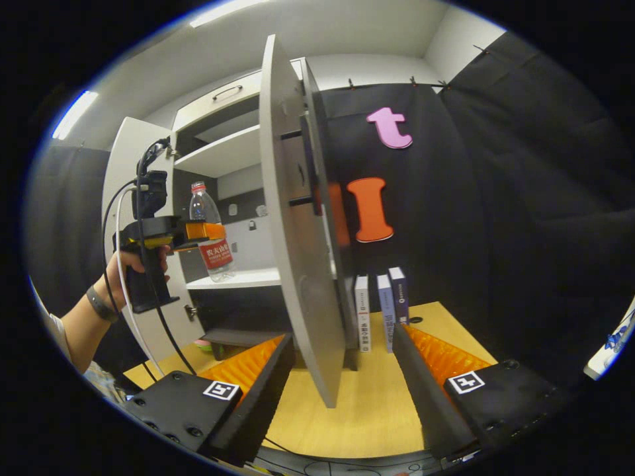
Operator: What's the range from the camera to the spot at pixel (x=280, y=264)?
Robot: 23 centimetres
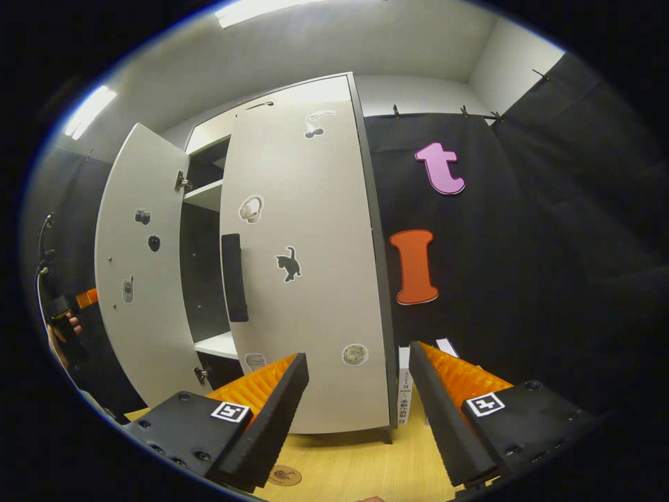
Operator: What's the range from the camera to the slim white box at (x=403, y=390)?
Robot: 46 centimetres
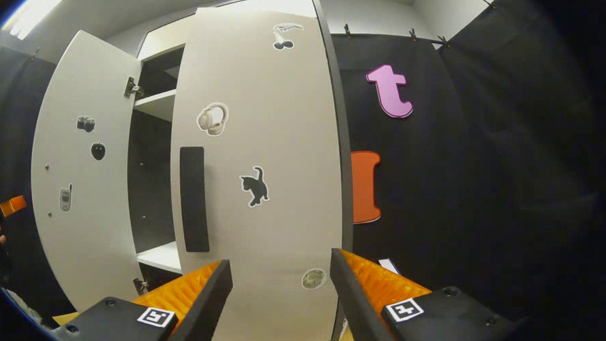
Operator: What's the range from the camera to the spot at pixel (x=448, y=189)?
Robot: 80 centimetres
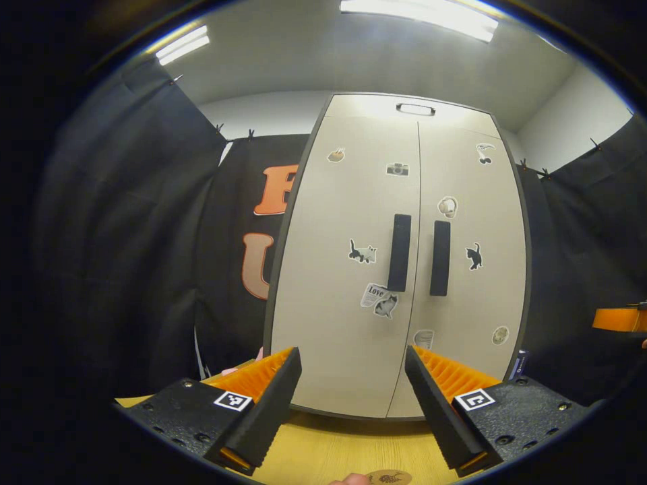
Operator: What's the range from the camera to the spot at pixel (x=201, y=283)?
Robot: 91 centimetres
